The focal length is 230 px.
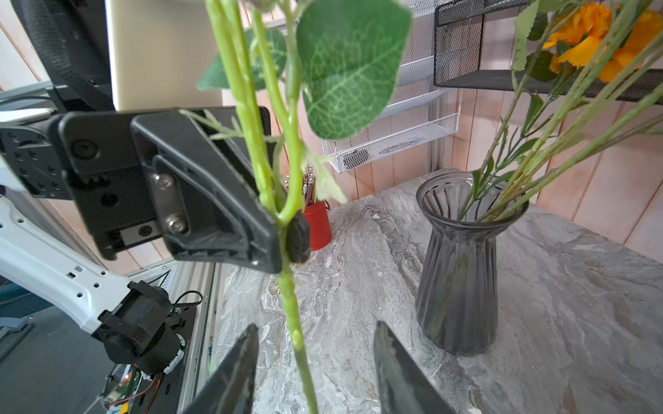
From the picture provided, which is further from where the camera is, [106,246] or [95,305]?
[95,305]

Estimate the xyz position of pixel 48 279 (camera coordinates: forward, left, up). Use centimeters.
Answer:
(29.6, 34.7, -9.1)

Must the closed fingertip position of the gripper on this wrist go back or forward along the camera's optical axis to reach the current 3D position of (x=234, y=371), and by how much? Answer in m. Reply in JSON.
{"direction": "back", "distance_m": 0.027}

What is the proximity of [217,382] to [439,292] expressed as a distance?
0.951ft

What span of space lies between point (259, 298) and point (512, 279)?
459mm

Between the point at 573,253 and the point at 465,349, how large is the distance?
27.9 centimetres

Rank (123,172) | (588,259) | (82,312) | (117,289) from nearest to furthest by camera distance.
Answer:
1. (123,172)
2. (82,312)
3. (117,289)
4. (588,259)

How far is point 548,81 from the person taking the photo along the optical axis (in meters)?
0.228

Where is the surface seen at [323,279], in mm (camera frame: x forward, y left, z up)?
(477, -10, -146)

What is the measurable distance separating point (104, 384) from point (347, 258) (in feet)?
1.555

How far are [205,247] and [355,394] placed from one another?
31.4 cm

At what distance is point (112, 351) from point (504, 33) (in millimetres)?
839

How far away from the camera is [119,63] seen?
0.100 metres

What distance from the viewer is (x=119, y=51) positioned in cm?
9.9

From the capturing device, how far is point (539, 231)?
0.448 meters

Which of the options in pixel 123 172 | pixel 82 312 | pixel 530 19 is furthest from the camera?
pixel 82 312

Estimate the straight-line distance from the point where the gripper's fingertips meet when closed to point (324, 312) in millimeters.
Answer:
346

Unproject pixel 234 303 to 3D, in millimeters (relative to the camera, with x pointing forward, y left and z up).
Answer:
(481, 173, -194)

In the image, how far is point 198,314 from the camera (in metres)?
0.474

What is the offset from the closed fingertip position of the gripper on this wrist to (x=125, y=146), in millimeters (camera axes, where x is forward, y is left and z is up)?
(2, 81, 73)

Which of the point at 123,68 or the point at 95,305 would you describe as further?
the point at 95,305

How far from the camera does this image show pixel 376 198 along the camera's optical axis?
0.673 m

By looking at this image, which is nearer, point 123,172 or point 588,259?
point 123,172

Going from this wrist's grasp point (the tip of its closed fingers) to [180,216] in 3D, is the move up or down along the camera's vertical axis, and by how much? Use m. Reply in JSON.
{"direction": "up", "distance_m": 0.045}

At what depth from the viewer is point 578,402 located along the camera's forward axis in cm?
25.7

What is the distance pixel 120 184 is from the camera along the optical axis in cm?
10.1

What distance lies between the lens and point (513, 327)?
0.328 m
